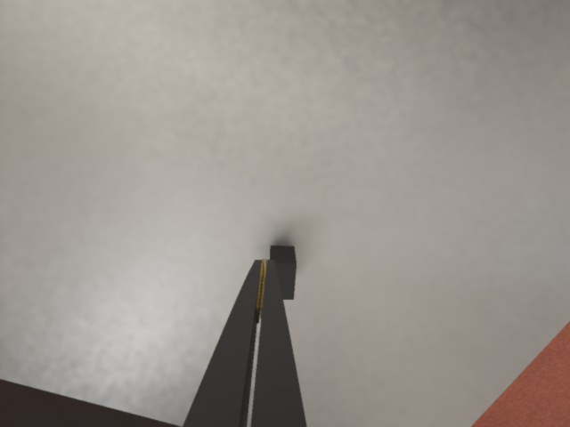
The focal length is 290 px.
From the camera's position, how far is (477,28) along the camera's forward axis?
8.37 inches

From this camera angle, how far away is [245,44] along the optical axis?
212 mm

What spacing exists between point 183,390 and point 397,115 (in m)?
0.35

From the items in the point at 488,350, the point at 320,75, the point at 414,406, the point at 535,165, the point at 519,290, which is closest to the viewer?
the point at 320,75

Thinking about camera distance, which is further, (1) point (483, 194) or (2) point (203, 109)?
(1) point (483, 194)

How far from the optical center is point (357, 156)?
0.793 feet

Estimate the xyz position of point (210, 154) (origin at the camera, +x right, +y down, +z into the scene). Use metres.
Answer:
(-0.060, -0.048, 0.238)

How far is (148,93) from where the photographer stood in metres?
0.22

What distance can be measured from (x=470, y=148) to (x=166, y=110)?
24.5 centimetres

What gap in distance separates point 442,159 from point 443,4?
111 mm

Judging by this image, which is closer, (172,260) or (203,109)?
(203,109)

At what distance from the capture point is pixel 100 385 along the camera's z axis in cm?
31.9

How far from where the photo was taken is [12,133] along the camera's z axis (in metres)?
0.23

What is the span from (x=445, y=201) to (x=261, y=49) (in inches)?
7.74

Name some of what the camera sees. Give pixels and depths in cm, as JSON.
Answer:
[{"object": "block", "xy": [285, 269], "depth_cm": 23.9}]

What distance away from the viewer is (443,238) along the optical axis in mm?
270

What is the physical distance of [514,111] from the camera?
0.765ft

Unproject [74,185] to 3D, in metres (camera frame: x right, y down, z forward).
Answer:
(-0.174, -0.023, 0.243)
